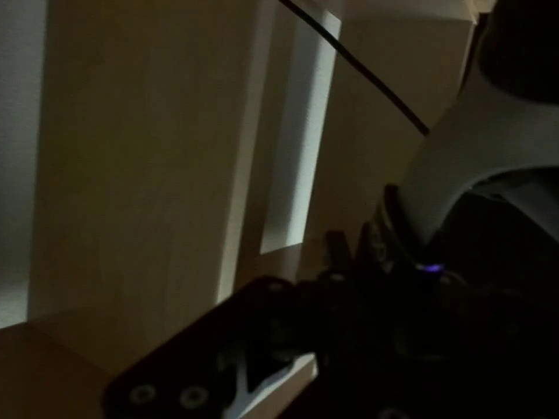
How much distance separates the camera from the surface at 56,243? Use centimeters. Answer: 34.8 centimeters
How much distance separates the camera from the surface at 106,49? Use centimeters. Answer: 30.1 centimeters
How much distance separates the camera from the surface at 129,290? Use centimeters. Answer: 31.5 centimeters
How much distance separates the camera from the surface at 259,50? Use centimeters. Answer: 25.2 centimeters
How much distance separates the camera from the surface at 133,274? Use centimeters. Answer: 31.2 centimeters
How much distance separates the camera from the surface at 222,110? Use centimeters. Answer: 26.1 centimeters
